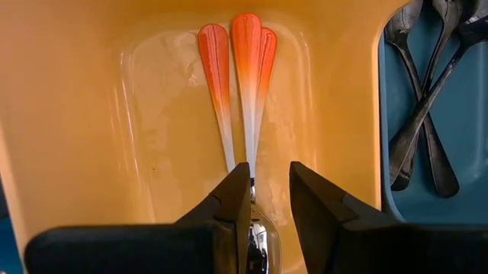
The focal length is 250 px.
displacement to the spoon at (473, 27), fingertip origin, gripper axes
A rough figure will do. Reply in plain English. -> 15 centimetres to the right, 7 centimetres up and 9 centimetres forward to reach the spoon at (473, 27).
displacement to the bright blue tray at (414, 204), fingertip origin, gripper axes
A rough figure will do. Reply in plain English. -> 12 centimetres to the right, 6 centimetres down and 6 centimetres forward to reach the bright blue tray at (414, 204).
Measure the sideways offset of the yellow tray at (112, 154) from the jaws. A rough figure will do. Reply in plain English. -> From here, 8 centimetres to the left.
